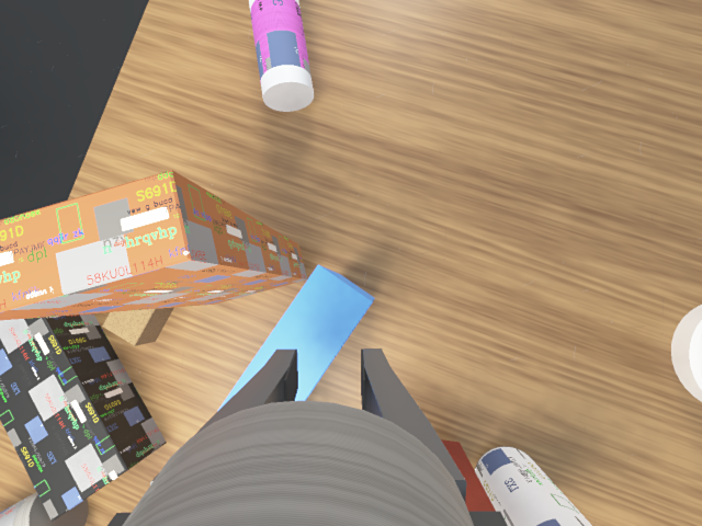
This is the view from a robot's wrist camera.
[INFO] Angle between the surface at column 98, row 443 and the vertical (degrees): 90
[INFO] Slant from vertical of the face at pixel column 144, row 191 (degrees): 90
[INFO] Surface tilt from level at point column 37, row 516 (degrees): 90
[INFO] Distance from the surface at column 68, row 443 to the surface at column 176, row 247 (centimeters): 26.3
